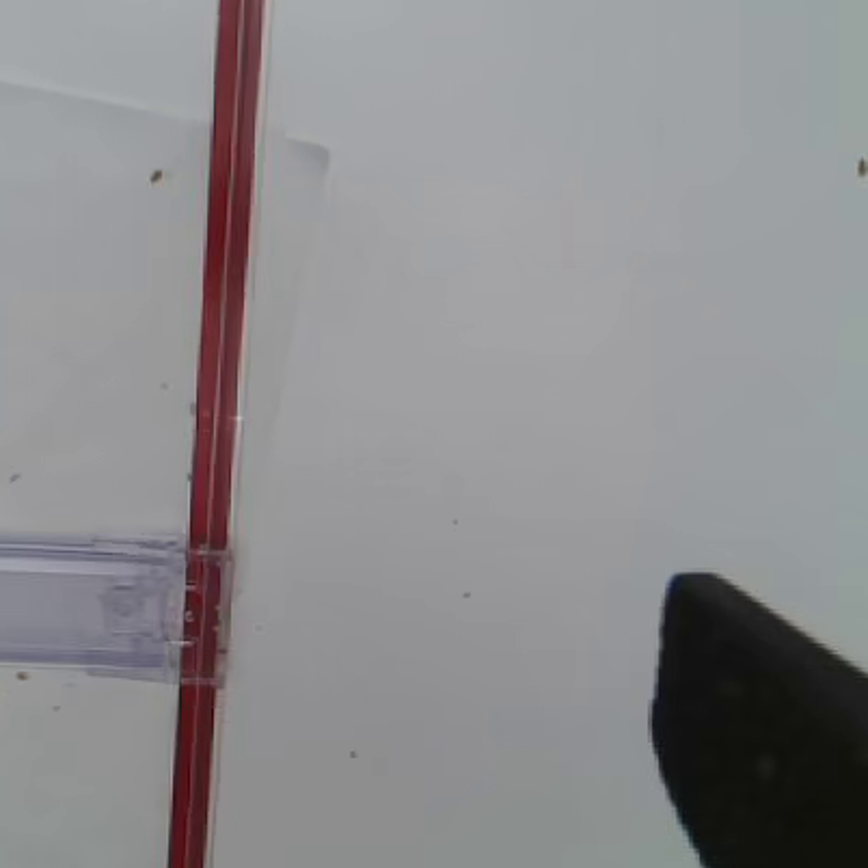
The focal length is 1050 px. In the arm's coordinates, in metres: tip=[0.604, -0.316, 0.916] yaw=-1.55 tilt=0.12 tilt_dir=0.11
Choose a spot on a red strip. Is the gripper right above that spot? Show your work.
Red strip: at (191, 778)
Spot straight below the gripper: (291, 341)
Offset right in the picture ~ -0.027 m
Offset up in the picture ~ -0.126 m
Picture right, in the arm's axes = (cos(yaw), sin(yaw)) = (cos(-1.55), sin(-1.55)) = (0.021, -1.000)
Picture up, in the arm's axes = (-sin(yaw), cos(yaw)) = (1.000, 0.021)
Move = offset right * picture right + offset up * picture up = -0.027 * (0.021, -1.000) + (-0.126) * (1.000, 0.021) = (-0.127, 0.024) m
Target = tip + move = (0.604, -0.316) + (-0.127, 0.024) = (0.477, -0.292) m
Distance to move = sqrt((-0.127)**2 + 0.024**2) = 0.129 m
Lined up (within 0.02 m)? 0.129 >= 0.02, so no
